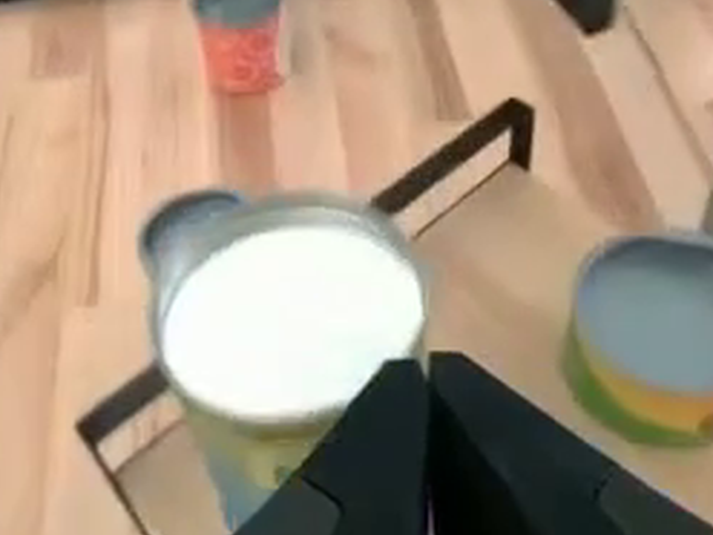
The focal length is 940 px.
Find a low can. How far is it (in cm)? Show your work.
Position in the image: (288, 300)
Opposite edges: (184, 407), (384, 217)
Size in pixels = √((384 - 184)² + (407 - 217)²) = 276 px
Actual size ≈ 6.9 cm
Depth = focal length · actual size / size in pixels = 940 · 6.9 / 276 = 23.5 cm
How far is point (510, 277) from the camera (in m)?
0.47
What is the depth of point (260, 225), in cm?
24.2
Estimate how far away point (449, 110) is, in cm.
62.6
